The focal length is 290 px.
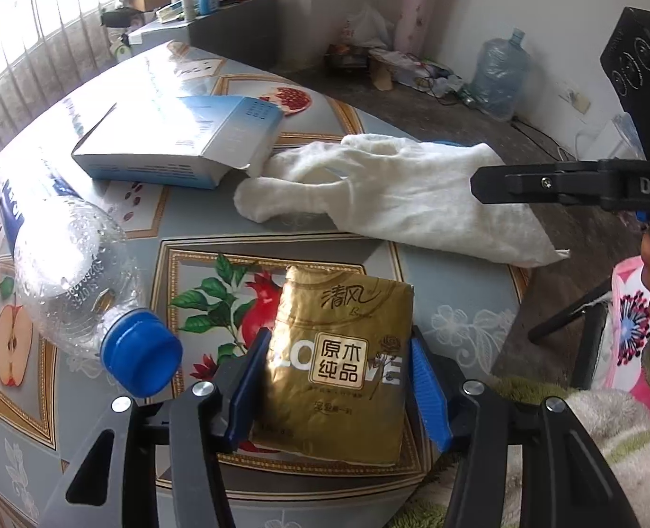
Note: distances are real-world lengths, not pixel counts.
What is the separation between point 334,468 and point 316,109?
0.814 feet

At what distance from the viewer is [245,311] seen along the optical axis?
0.14 metres

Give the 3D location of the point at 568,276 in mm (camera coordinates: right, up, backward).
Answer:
(802, -42, -716)

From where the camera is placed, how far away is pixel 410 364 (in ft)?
0.34

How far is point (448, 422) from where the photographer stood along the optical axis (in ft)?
0.21

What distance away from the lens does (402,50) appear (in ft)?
3.92

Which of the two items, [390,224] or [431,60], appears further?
[431,60]

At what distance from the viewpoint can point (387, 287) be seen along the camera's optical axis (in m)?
0.11

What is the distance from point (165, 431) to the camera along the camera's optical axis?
0.06 metres

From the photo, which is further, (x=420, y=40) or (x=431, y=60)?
(x=431, y=60)

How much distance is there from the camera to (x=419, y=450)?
0.358 feet

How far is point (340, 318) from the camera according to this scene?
4.11 inches

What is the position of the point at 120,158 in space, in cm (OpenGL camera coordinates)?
(-13.9, 7.0, -15.2)

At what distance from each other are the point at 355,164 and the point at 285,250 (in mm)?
60

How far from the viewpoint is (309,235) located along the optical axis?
0.526ft

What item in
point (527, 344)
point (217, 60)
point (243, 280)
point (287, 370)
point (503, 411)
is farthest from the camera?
point (527, 344)

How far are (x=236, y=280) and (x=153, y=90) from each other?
268 mm

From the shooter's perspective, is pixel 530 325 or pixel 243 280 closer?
pixel 243 280

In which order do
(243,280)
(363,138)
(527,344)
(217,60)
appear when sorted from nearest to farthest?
(243,280)
(363,138)
(217,60)
(527,344)

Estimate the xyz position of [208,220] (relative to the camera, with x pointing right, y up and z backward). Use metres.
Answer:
(-0.069, 0.026, -0.162)

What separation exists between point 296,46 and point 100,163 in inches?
54.04

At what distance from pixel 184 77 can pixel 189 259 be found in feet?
0.81

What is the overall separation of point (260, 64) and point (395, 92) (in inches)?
24.56
